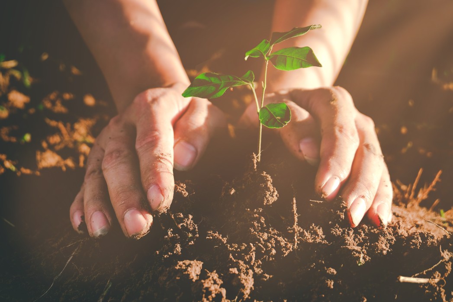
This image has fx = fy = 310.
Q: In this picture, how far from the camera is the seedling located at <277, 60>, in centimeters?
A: 20.0 cm
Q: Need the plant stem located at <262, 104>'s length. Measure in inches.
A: 3.5 in
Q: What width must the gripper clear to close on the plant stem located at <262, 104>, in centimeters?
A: 0.2 cm
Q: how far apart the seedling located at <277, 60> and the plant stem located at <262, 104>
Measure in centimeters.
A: 5.0 cm
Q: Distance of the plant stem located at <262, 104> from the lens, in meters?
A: 0.246 m
